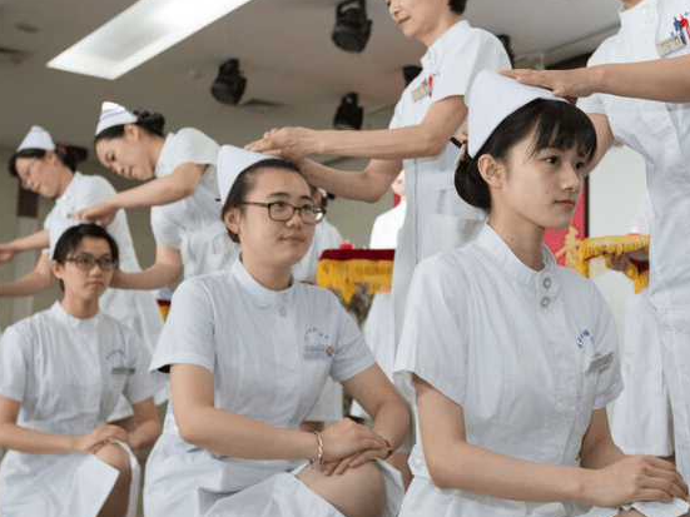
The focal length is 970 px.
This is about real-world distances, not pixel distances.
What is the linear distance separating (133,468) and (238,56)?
4.89 m

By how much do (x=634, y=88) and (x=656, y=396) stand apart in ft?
5.14

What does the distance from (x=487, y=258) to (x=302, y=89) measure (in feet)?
21.6

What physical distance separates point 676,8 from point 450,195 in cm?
69

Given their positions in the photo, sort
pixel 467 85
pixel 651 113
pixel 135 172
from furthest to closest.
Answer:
pixel 135 172
pixel 467 85
pixel 651 113

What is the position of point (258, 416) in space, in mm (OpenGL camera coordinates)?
(-171, -314, -1945)

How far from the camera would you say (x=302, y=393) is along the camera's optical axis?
6.46 ft

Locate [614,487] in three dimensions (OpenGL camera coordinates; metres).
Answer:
(0.33, -0.28, -1.17)

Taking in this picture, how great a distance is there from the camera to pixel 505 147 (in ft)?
4.61

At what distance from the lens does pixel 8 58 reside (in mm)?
7247

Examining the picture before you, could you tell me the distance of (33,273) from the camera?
382cm

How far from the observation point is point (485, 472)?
1.21 meters

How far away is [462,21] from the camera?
2.37 m

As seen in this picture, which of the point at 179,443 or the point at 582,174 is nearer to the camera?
the point at 582,174

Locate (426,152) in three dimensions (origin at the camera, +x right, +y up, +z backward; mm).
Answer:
(182, 238, -2150)

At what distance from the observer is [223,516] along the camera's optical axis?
5.73 feet

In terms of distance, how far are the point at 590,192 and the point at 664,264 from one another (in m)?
4.71

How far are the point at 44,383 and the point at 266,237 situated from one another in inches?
49.3

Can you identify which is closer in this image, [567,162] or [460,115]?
[567,162]

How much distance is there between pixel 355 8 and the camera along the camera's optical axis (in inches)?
233

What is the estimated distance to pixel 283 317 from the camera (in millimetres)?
1985

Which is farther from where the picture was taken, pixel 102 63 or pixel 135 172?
pixel 102 63

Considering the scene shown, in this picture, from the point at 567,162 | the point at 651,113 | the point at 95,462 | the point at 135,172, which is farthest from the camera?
the point at 135,172
